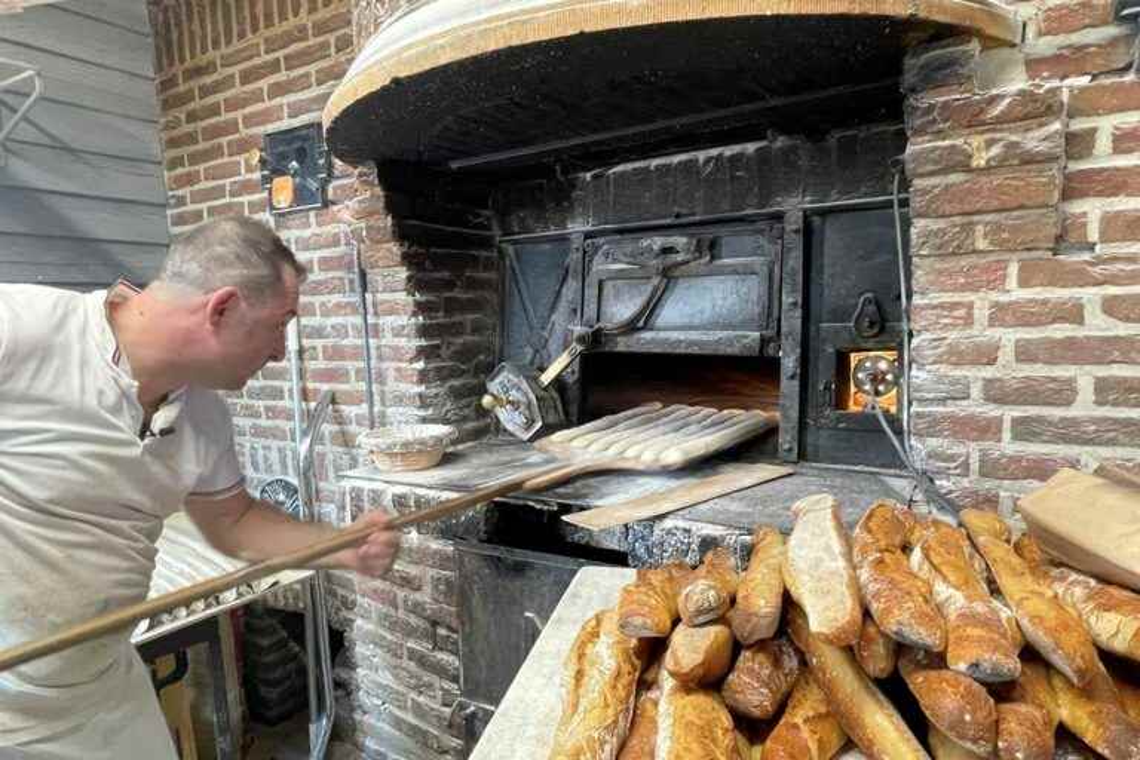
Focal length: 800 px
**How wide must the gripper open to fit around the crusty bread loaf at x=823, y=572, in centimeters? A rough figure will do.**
8 cm.

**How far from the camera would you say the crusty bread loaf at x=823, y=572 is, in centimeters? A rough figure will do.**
95 cm.

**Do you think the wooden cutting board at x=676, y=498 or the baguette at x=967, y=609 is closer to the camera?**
The baguette.

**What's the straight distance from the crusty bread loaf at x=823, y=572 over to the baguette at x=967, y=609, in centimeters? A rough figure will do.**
16 cm.

